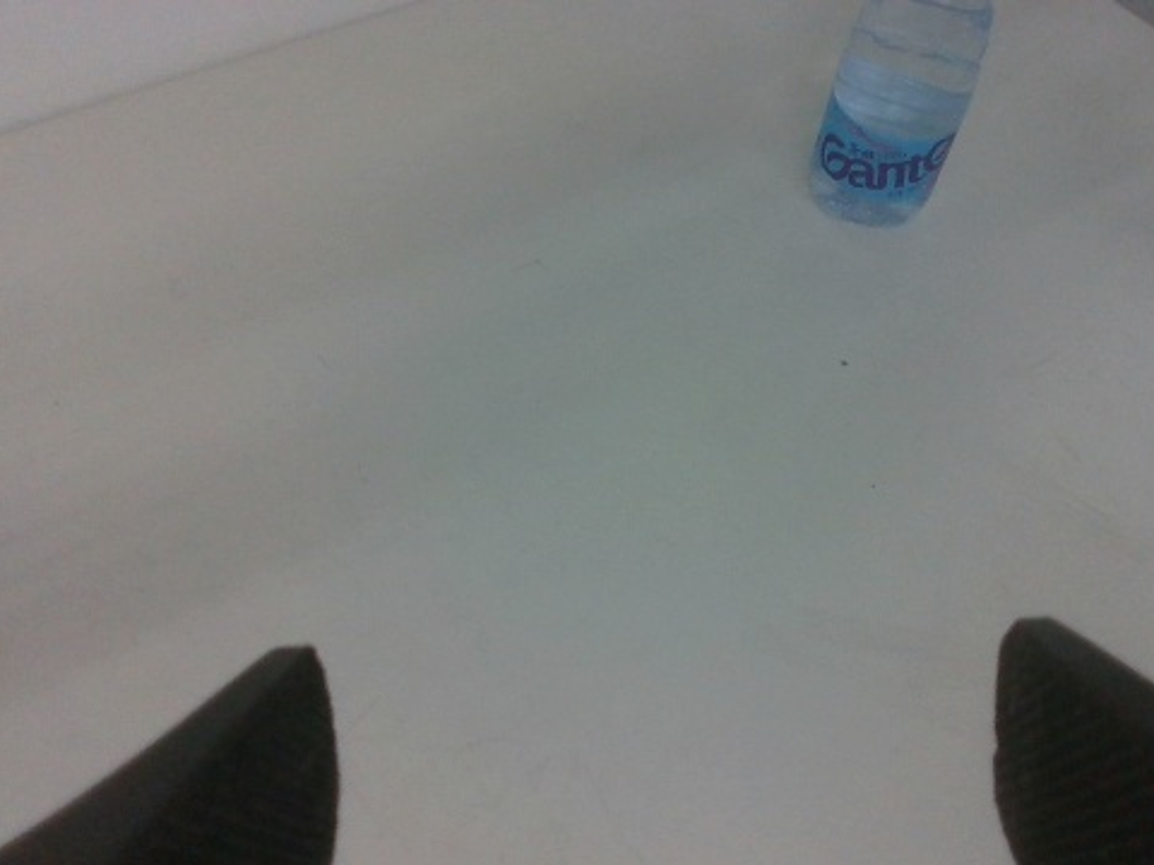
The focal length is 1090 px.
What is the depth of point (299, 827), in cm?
10.6
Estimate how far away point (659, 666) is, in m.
0.41
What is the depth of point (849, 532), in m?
0.45
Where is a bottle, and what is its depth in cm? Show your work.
Position in the image: (905, 85)
Opposite edges: (835, 85), (960, 122)
Size in the image = √((960 - 835)² + (122 - 85)²) = 130 px
Real size ≈ 6.0 cm
Distance = focal length × real size / size in the image = 1090 × 6.0 / 130 = 50.3 cm
